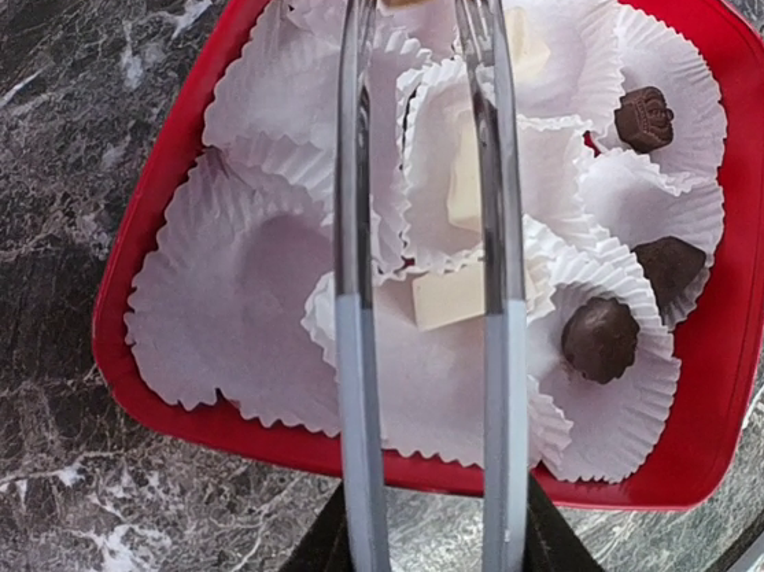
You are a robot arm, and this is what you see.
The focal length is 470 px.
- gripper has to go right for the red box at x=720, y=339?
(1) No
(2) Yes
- 2
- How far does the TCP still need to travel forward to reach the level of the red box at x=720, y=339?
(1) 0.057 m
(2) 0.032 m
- 1
